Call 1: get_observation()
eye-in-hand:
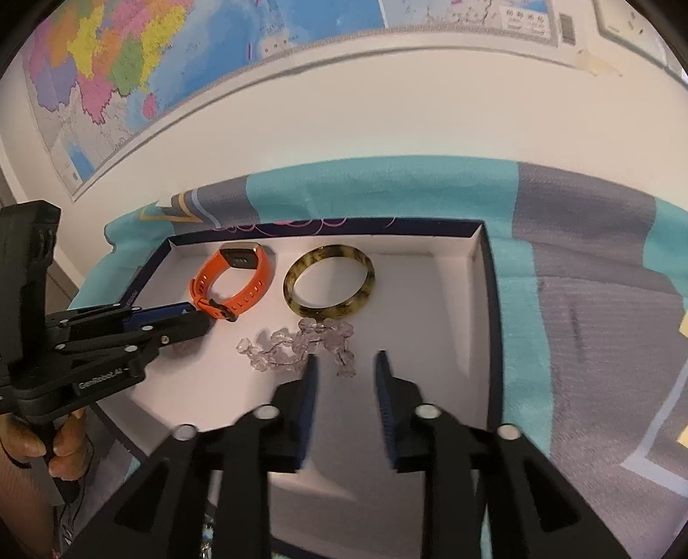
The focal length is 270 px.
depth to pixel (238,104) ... 210 mm
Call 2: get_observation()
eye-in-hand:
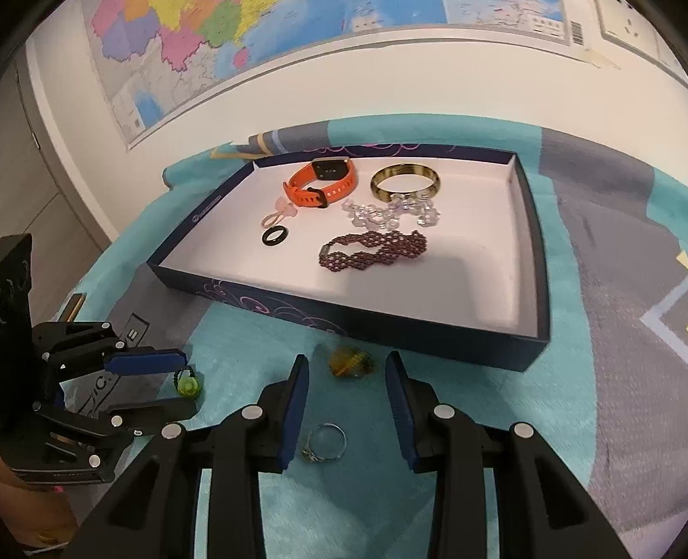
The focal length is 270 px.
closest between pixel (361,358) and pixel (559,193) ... pixel (361,358)
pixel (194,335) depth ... 172 mm
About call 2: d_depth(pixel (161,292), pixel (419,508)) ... 143 mm
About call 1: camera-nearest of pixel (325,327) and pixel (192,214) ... pixel (325,327)
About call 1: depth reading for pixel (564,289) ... 134 mm
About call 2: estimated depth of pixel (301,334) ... 152 mm
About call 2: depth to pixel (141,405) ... 106 mm
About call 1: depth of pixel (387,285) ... 172 mm
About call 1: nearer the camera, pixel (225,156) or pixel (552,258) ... pixel (552,258)
